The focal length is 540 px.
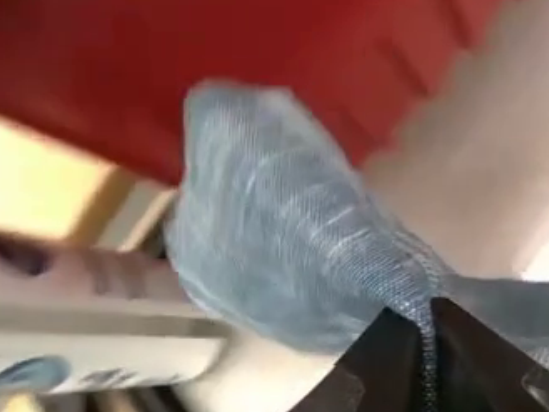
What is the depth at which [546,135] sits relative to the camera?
257mm

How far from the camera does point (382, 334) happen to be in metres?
0.08

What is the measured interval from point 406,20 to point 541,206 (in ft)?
0.37

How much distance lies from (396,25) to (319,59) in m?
0.04

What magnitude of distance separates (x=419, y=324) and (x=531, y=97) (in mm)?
222

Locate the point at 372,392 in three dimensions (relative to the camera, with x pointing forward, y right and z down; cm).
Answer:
(6.5, 1.2, 2.3)

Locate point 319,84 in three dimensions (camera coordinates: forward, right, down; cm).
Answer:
(22.1, 1.9, -4.9)

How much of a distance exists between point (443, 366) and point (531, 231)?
196mm

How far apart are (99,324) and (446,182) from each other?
183mm

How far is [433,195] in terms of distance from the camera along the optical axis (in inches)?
11.14

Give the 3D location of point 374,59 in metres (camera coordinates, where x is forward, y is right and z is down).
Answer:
(0.230, 0.043, -0.063)

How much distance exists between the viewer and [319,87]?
0.22 meters

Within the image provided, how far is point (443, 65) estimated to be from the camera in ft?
0.86

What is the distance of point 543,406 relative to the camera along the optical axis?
5.8cm

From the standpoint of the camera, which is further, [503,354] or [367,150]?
[367,150]

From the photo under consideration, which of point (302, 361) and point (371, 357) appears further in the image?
point (302, 361)

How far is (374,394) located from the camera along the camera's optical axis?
6.4 centimetres

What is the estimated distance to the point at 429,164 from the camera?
28.8 centimetres

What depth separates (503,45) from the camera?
0.921 feet

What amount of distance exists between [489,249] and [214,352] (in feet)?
0.55
